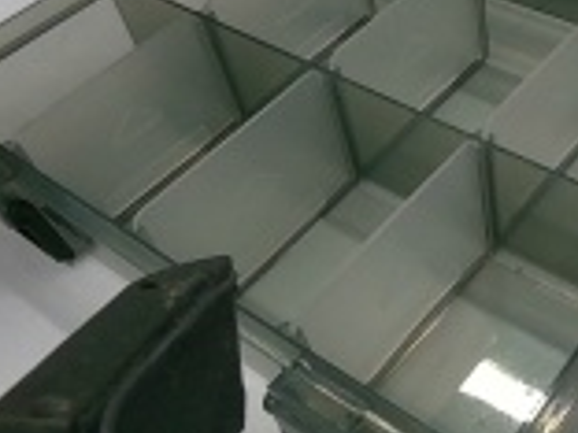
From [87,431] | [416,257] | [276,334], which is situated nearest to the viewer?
[87,431]

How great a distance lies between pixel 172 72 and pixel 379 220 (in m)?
0.071

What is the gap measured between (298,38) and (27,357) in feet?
0.406

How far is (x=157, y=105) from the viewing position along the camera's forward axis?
0.241m

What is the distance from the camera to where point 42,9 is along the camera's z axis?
261mm

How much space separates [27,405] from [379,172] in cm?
16.6

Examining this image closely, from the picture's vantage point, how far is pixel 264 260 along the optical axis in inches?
8.81

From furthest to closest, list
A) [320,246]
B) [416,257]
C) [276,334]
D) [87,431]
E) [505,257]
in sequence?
[320,246] > [505,257] > [416,257] > [276,334] > [87,431]

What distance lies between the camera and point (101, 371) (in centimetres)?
7.2

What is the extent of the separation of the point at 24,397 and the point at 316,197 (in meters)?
0.162

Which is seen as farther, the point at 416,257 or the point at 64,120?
the point at 64,120

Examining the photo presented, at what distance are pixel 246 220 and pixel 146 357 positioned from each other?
0.456 ft

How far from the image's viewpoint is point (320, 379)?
0.484ft

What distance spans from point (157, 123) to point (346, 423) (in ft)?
0.405

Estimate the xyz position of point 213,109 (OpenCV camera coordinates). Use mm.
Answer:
(-21, -32, 254)

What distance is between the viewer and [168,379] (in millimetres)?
77

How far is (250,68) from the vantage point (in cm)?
23.6

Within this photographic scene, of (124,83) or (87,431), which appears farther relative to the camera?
(124,83)

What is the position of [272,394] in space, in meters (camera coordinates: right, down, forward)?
(-0.003, 0.035, 0.161)

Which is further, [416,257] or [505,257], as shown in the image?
[505,257]

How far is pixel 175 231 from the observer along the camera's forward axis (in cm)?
19.7

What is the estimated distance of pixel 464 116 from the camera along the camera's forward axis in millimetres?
246

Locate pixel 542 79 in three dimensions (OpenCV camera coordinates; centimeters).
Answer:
(6.2, -3.4, 19.2)
